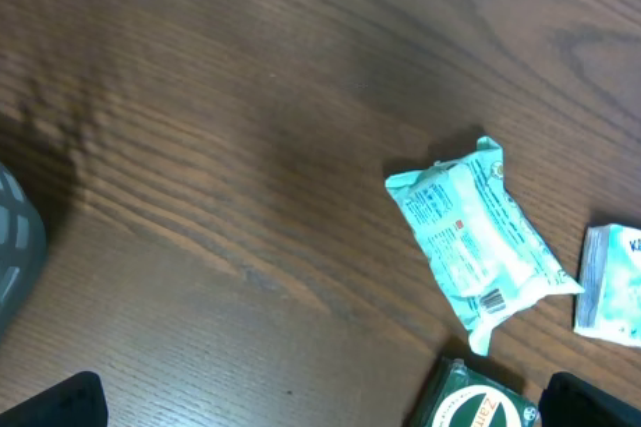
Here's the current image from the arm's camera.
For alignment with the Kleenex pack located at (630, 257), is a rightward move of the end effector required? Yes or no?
Yes
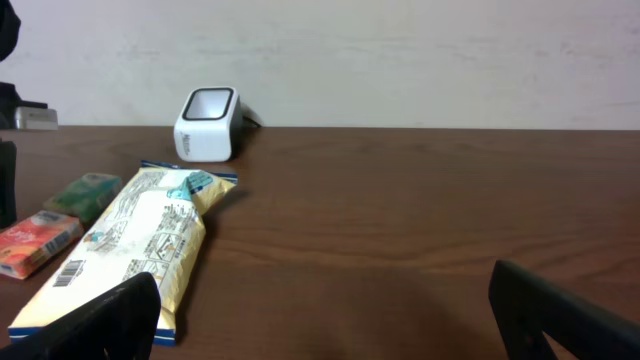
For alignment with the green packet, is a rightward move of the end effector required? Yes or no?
No
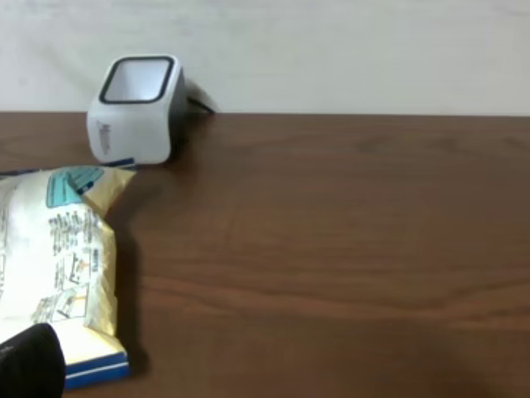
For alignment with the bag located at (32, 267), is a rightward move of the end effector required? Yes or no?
No
